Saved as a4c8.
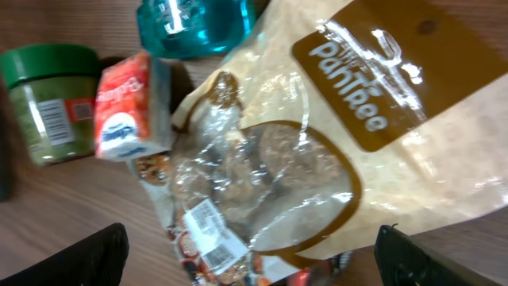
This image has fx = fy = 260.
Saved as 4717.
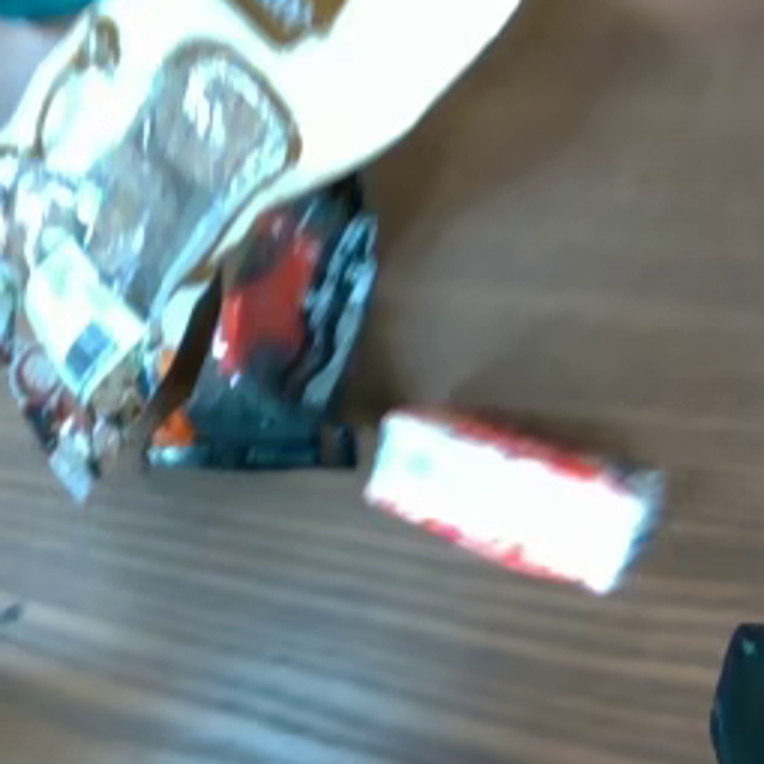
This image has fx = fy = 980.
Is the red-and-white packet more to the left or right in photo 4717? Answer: right
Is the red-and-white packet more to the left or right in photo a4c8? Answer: left
